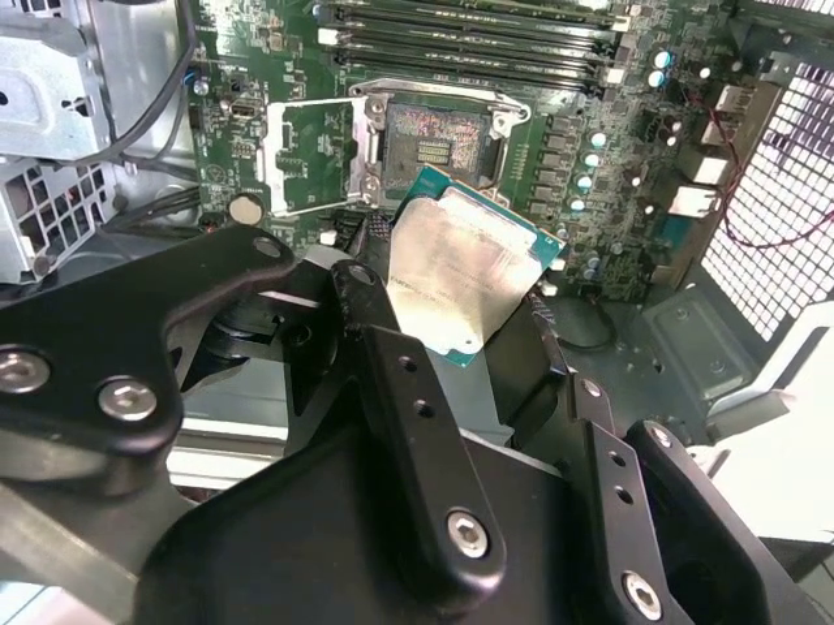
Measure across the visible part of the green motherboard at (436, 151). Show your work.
Real size ~ 28.6 cm
Opposite edges: (196, 151), (679, 151)
Size in the image = 679 - 196 = 483 px
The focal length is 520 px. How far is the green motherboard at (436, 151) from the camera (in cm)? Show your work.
Distance from the camera = focal length * real size / size in the image = 520 * 28.6 / 483 = 30.8 cm
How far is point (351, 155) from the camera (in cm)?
30.9
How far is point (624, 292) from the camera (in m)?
0.361
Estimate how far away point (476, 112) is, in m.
0.290
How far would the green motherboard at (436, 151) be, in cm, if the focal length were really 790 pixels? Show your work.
Distance from the camera = focal length * real size / size in the image = 790 * 28.6 / 483 = 46.8 cm
